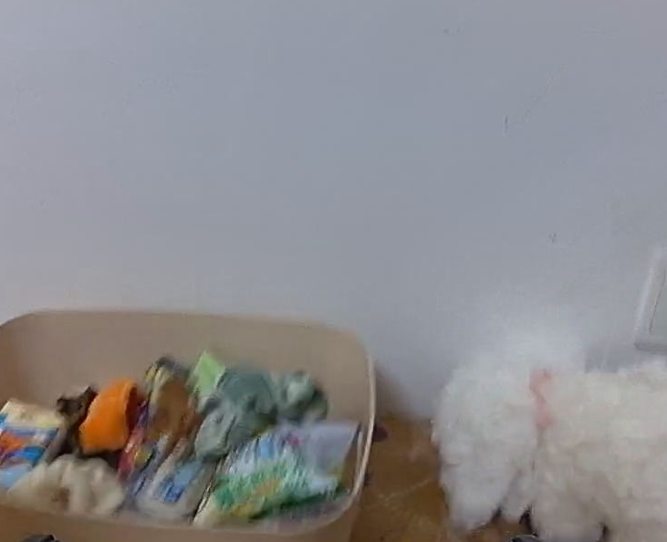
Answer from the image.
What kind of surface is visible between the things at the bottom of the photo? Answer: It is a brown surface that looks like wood, next to a plain pale wall.
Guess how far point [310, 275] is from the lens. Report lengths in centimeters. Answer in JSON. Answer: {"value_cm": 52.2}
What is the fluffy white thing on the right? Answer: It looks like a fluffy white stuffed animal with a pink band around it.
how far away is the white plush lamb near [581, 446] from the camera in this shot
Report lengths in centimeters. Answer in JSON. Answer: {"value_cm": 39.1}
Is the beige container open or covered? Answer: Open, with no lid on
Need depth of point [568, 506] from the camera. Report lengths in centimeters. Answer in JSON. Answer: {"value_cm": 39.9}
